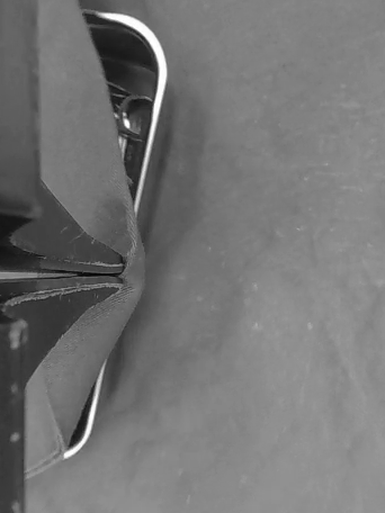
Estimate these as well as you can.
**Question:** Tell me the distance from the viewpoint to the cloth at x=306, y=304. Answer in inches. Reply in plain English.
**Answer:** Roughly 9.7 inches.

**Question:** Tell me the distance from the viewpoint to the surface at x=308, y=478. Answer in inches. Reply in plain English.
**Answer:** I'd estimate 9.9 inches.

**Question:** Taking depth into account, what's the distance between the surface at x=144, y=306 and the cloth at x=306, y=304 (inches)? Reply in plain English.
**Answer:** I'd say 3.7 inches.

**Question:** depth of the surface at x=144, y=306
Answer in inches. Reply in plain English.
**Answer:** The surface at x=144, y=306 sits about 10.5 inches away.

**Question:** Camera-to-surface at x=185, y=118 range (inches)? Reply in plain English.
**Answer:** I'd estimate 10.2 inches.

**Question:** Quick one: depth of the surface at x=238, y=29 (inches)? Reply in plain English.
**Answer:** Depth: 9.9 inches.

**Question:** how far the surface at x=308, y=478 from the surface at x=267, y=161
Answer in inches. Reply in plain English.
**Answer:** Around 7.2 inches.

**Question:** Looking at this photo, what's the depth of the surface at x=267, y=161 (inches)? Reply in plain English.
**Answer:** The depth is 9.8 inches.

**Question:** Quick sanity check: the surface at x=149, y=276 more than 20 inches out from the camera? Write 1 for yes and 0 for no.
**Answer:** 0

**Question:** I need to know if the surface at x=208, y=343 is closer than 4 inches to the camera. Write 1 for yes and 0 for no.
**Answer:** 0

